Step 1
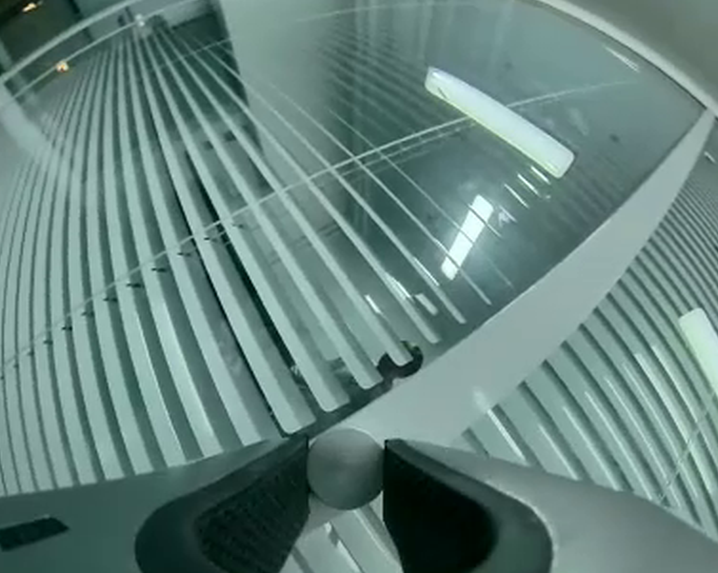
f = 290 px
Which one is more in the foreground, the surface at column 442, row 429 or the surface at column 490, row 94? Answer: the surface at column 442, row 429
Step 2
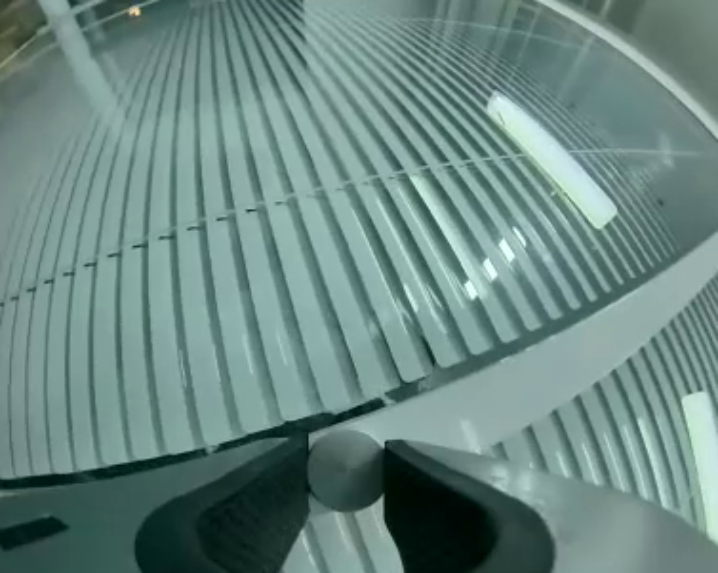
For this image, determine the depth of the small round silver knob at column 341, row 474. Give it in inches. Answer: 3.9 inches
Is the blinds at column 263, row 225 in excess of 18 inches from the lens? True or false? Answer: false
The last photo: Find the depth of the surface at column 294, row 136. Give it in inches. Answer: 9.3 inches
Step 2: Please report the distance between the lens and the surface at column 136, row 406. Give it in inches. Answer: 5.3 inches
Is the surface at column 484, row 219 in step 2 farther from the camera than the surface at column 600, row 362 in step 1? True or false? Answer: true
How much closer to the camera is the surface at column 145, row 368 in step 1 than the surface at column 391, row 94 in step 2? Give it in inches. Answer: 5.0 inches
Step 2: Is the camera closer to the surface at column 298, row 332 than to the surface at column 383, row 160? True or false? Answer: true
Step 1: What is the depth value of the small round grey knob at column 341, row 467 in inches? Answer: 3.9 inches
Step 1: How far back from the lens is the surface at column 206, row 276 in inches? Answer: 7.2 inches
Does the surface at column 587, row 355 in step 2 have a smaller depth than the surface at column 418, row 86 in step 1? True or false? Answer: true
